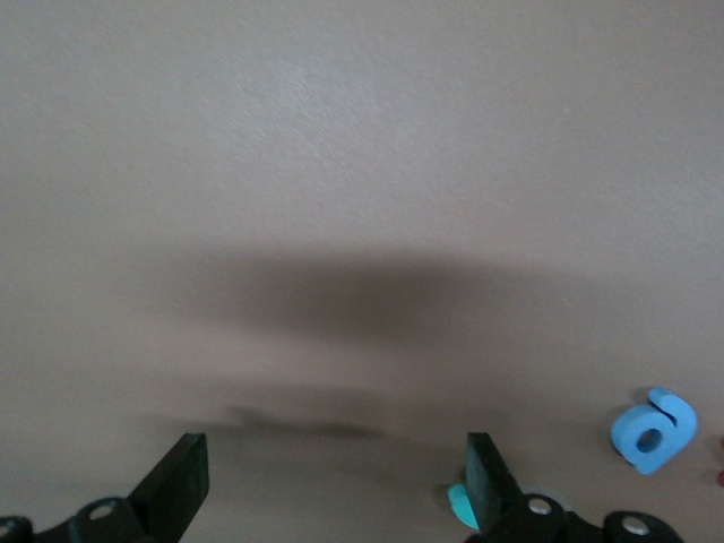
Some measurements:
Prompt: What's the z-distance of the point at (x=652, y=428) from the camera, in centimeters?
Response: 17.8

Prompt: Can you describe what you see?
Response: Two black gripper fingers reach over a plain greyish surface with soft shadows, with a blue piece shaped like a 6 or a letter at the right, a turquoise piece by the right finger and a bit of red at the right edge.

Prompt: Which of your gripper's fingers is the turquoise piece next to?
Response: The right finger

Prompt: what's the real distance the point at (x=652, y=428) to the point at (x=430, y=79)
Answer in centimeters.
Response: 16.5

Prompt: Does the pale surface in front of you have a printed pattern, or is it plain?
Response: It's plain

